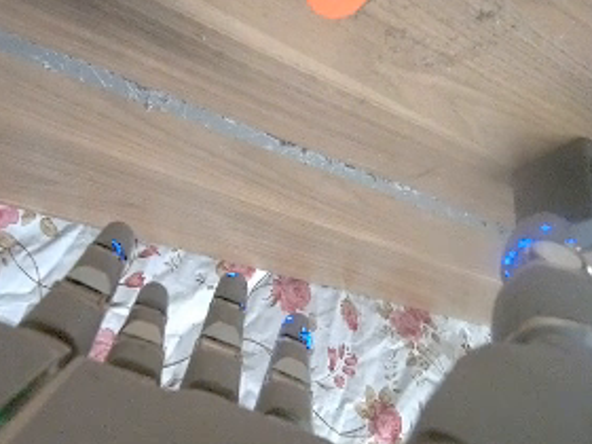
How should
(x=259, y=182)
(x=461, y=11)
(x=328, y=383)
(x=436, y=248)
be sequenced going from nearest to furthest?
(x=461, y=11) → (x=259, y=182) → (x=436, y=248) → (x=328, y=383)

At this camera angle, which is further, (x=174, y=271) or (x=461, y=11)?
(x=174, y=271)

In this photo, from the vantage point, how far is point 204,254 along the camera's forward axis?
1.894ft

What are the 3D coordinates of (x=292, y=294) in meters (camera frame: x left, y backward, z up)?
(0.006, -0.641, -0.094)

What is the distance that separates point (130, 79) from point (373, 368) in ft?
1.660

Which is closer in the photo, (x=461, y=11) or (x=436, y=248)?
(x=461, y=11)

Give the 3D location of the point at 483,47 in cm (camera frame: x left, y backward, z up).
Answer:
(-9.5, -26.7, 8.1)

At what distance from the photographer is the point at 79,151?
0.366m

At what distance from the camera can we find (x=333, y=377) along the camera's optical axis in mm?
621

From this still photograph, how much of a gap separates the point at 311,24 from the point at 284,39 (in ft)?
0.056

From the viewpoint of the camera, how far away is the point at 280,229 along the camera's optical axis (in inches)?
19.43

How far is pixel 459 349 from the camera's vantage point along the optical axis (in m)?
0.782

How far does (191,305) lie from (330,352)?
0.204 meters

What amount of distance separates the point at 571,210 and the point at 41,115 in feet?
1.188

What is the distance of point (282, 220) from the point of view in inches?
18.64

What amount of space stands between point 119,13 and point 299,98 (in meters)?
0.112

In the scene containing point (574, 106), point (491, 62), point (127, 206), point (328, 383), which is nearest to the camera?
point (491, 62)

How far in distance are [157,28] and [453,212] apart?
0.296 meters

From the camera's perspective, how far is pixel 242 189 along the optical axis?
1.370 ft

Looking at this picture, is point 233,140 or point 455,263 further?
point 455,263

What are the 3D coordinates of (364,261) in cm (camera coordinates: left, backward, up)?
(-8.0, -57.3, -4.5)

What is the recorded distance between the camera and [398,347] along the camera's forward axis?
705 millimetres

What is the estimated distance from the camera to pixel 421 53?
0.885ft
